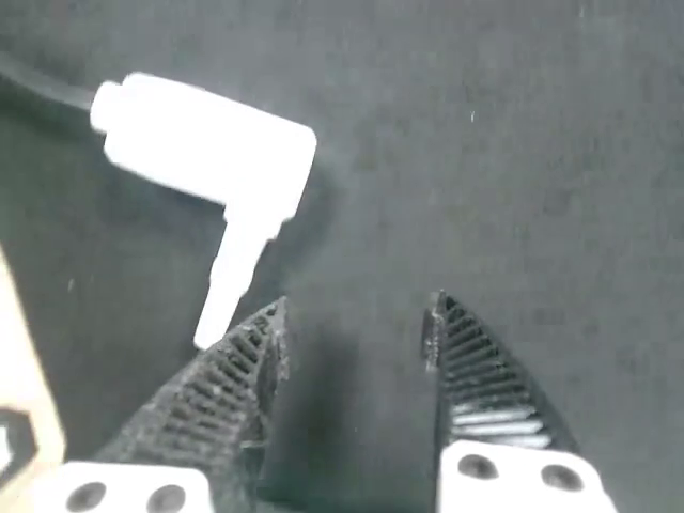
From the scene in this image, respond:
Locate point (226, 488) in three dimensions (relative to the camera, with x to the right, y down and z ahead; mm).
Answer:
(-18, 40, 81)

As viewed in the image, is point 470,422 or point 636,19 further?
point 636,19

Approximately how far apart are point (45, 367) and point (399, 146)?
0.124 m

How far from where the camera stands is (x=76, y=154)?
13.9 centimetres

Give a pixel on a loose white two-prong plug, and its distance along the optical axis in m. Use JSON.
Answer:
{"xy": [204, 150], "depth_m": 0.129}

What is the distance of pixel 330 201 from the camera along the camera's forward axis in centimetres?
15.0

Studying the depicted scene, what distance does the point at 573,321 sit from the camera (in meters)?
0.162

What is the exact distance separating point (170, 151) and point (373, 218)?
0.062 meters

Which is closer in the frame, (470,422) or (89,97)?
(470,422)

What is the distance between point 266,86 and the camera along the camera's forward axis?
14.5cm

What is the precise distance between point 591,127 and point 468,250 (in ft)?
0.185

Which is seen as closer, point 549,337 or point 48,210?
point 48,210

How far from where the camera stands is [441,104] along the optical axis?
152 mm

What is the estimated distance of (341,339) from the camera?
0.153m

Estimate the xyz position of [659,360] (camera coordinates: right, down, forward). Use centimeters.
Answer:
(11.1, 3.8, 16.6)

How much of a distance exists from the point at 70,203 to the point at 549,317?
0.500 feet

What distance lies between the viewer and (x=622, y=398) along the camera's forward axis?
165mm

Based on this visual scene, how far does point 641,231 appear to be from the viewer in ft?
0.531
